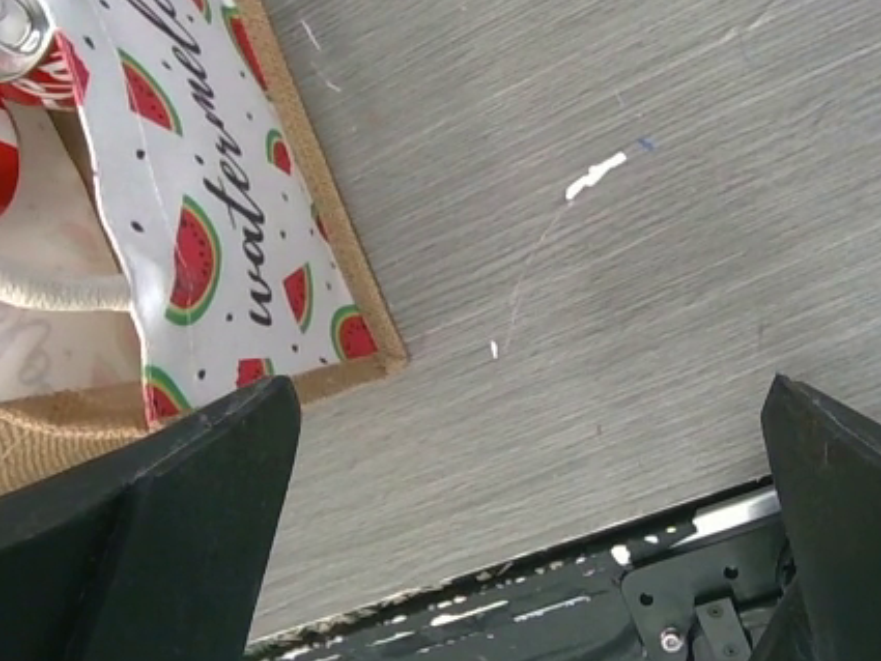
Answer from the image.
**Looking at this photo, what's the depth of the bag at (193, 7)?
A: 32.4 cm B: 70.7 cm**
A

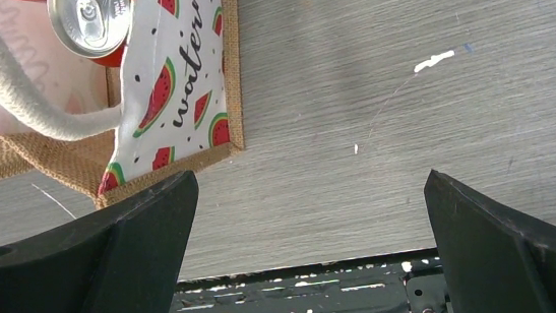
**Looking at this photo, what's the depth of the canvas bag at (141, 157)?
A: 14.8 cm B: 22.5 cm**
B

